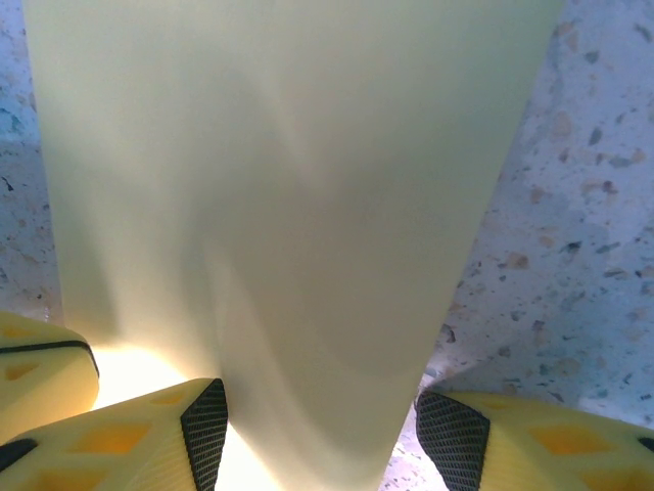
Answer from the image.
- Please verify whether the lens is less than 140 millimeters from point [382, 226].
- yes
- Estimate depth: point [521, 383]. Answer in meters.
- around 0.080 meters
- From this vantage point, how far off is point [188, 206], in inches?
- around 3.2 inches
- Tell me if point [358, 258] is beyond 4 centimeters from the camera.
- yes
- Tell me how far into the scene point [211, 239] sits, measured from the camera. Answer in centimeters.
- around 8.2 centimeters
